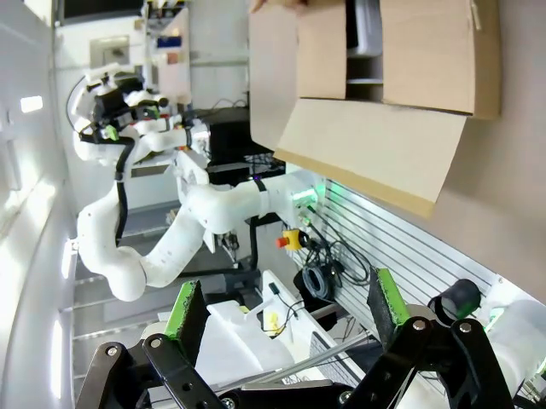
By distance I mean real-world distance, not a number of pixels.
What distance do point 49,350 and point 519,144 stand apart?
12.079ft

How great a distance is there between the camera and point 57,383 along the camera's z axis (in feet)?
7.28

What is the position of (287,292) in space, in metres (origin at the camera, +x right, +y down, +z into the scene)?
(0.050, 0.302, 1.128)

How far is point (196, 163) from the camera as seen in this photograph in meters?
2.15

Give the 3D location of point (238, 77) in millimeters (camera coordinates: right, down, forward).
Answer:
(-381, -1443, 3135)

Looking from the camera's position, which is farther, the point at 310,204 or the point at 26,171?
the point at 26,171

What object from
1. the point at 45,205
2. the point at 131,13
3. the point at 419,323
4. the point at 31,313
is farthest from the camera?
the point at 131,13

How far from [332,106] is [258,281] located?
132.63 inches

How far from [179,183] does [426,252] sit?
7.948 feet

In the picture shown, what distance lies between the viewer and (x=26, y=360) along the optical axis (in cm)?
184.4

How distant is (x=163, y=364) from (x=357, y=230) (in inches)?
32.47

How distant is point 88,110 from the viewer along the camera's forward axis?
1.898 feet

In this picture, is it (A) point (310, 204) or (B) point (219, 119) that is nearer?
(A) point (310, 204)

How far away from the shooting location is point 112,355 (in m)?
0.09

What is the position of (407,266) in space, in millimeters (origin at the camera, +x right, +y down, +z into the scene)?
(333, 137, 718)

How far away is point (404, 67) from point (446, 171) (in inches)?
5.72

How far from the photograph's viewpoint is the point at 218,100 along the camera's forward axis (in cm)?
323.8

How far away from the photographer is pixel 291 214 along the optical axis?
99.5 cm

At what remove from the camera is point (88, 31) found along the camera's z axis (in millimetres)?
3910

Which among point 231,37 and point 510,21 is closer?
point 510,21

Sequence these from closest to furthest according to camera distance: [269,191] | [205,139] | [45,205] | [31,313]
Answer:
[269,191], [205,139], [31,313], [45,205]

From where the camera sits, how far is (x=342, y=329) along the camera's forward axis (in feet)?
5.20

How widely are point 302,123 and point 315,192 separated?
47.4 centimetres
